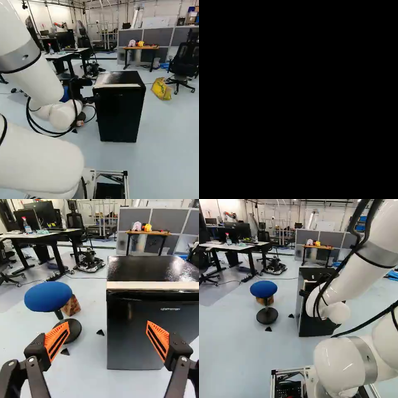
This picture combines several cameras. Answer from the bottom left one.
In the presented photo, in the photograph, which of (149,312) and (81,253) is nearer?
(149,312)

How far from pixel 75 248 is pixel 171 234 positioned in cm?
241.4

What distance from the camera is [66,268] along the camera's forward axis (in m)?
2.334

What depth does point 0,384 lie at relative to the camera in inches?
3.32

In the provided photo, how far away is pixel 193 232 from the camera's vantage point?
226.2 cm

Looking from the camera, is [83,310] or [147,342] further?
[83,310]

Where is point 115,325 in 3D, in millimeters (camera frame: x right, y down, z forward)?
(67, 116, 419)

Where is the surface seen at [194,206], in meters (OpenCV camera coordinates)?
(2.156, -2.105, 2.067)

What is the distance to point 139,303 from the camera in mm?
329

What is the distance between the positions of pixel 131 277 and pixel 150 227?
2.639 m

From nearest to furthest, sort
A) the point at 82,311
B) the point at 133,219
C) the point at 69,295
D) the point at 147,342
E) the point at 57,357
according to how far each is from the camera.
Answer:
the point at 147,342, the point at 69,295, the point at 57,357, the point at 82,311, the point at 133,219

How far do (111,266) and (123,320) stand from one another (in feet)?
0.892

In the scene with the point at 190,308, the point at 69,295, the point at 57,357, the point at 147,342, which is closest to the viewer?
the point at 190,308

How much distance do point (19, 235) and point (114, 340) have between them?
74.64 inches

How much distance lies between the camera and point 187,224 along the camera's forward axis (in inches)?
87.00

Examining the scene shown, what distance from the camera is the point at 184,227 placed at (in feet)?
7.420

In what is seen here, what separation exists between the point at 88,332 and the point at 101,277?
4.223ft

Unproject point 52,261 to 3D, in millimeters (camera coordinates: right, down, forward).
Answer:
(-1358, -1084, 3023)

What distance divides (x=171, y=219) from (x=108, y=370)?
331.0 centimetres

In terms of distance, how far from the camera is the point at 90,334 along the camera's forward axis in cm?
105.7

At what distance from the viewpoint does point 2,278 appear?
1878 millimetres

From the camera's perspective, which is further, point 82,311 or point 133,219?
point 133,219

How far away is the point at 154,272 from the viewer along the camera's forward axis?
432 mm
